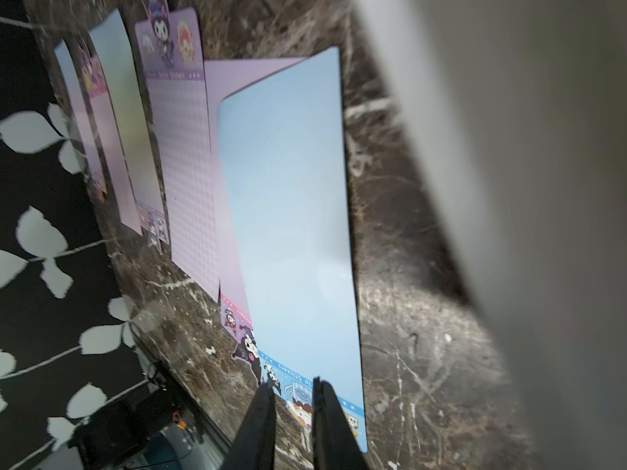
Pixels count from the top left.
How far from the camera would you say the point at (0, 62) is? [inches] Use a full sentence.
The camera depth at the point at (0, 62) is 18.8 inches.
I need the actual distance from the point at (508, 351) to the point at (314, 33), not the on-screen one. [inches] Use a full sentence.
Going straight from the point at (508, 351) to the point at (314, 33) covers 5.4 inches.
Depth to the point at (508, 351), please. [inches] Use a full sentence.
The image puts the point at (508, 351) at a depth of 3.9 inches.
